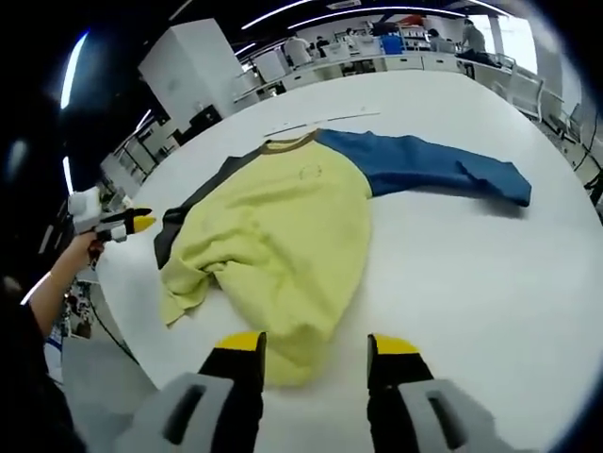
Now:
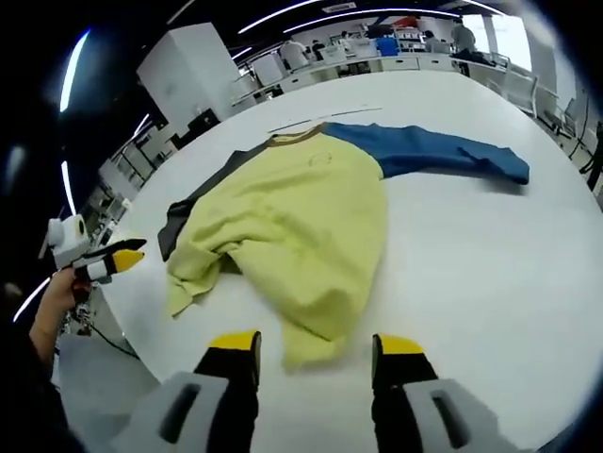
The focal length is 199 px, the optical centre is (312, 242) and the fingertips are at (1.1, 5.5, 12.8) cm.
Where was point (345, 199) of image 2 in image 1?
[330, 220]
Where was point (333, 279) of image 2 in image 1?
[306, 312]
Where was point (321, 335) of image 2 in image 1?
[294, 361]
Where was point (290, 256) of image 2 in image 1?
[270, 282]
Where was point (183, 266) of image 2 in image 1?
[174, 281]
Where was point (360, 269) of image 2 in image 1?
[334, 302]
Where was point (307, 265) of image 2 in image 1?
[284, 294]
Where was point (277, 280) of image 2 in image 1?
[257, 306]
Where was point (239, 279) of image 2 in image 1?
[226, 297]
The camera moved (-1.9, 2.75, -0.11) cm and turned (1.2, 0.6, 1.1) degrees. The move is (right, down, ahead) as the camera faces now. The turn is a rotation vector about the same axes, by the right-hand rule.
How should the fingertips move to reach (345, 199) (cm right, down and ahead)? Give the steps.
In image 1: (330, 220)
Lens distortion: small
With the camera's turn undone = (330, 220) rotated by (-1.2, -0.6, -1.1) degrees = (327, 224)
Shift in y = 224 − 199 = 25 px
Pixels from centre = 224 − 242 = -18 px
Depth = (focal length × move down − pixels from centre × move ahead) ÷ shift = (199 × 2.75 − (-18) × (-0.11)) ÷ 25 = (547.25 − 1.98) ÷ 25 = 545.27 ÷ 25 = 21.8 cm
Right of the camera = (x − centre x) × depth ÷ focal length = (345 − 312) × 21.8 ÷ 199 = 3.6 cm
Down from the camera = (y − centre y) × depth ÷ focal length = (199 − 242) × 21.8 ÷ 199 = -4.7 cm
Offset = (right, down, depth) − fingertips = (3.6, -4.7, 21.8) − (1.1, 5.5, 12.8) = (2.5, -10.2, 9.0) cm
Between the fingers? no
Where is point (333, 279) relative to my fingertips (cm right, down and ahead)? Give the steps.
In image 1: (306, 312)
Lens distortion: small
With the camera's turn undone = (306, 312) rotated by (-1.2, -0.6, -1.1) degrees = (305, 317)
Shift in y = 317 − 279 = 38 px
Pixels from centre = 317 − 242 = 75 px
Depth = (focal length × move down − pixels from centre × move ahead) ÷ shift = (199 × 2.75 − 75 × (-0.11)) ÷ 38 = (547.25 − (-8.25)) ÷ 38 = 555.5 ÷ 38 = 14.6 cm
Right of the camera = (x − centre x) × depth ÷ focal length = (333 − 312) × 14.6 ÷ 199 = 1.5 cm
Down from the camera = (y − centre y) × depth ÷ focal length = (279 − 242) × 14.6 ÷ 199 = 2.7 cm
Offset = (right, down, depth) − fingertips = (1.5, 2.7, 14.6) − (1.1, 5.5, 12.8) = (0.4, -2.8, 1.8) cm
Between the fingers? no
